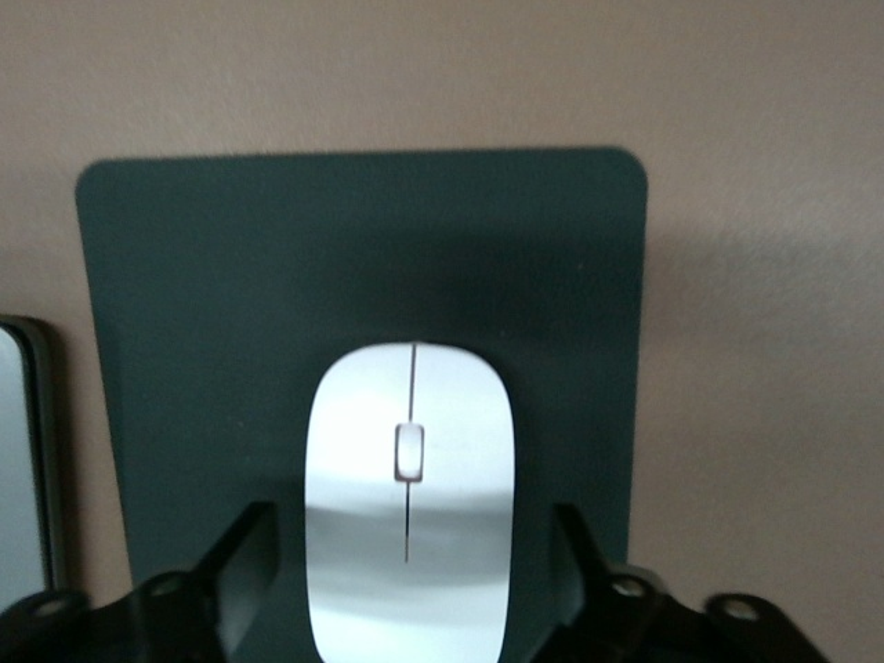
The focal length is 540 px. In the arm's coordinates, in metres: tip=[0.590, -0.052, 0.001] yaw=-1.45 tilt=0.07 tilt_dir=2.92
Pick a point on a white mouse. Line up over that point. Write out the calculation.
White mouse: pixel (410, 484)
Where the gripper would land: (412, 539)
Error right in the picture ≈ 0.001 m
Error up in the picture ≈ 0.022 m
Picture right, in the arm's axes = (cos(yaw), sin(yaw)) = (cos(-1.45), sin(-1.45)) = (0.121, -0.993)
Picture up, in the arm's axes = (-sin(yaw), cos(yaw)) = (0.993, 0.121)
Move = error right × picture right + error up × picture up = 0.001 × (0.121, -0.993) + 0.022 × (0.993, 0.121) = (0.022, 0.002) m
Target = tip + move = (0.590, -0.052) + (0.022, 0.002) = (0.612, -0.050) m
Distance to move = √(0.022² + 0.002²) = 0.022 m
Lined up already (within 0.02 m)? 0.022 ≥ 0.02, so no
